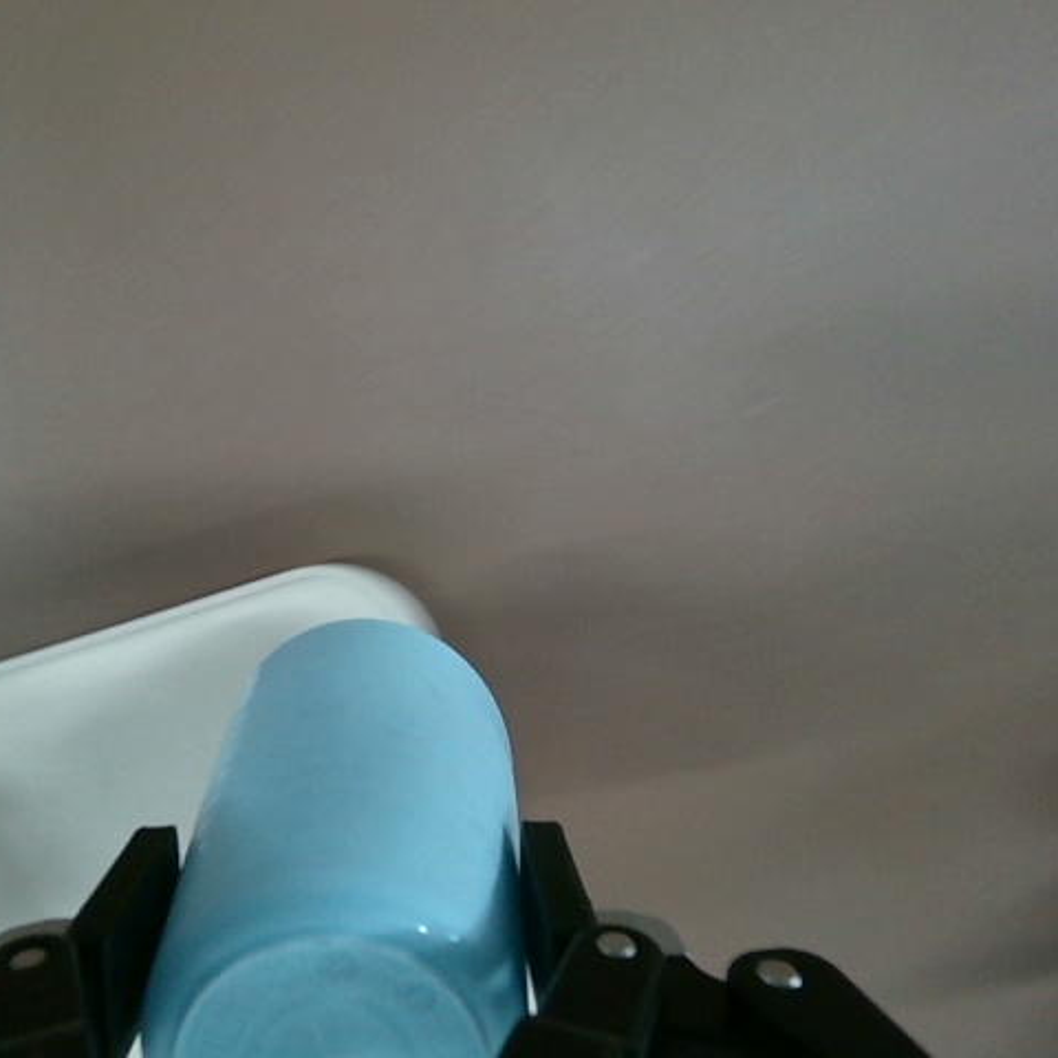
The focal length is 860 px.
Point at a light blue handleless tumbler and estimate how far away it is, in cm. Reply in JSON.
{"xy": [344, 924], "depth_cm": 11.9}
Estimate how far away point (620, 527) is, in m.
0.278
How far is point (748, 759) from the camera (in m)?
0.292
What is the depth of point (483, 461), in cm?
27.3
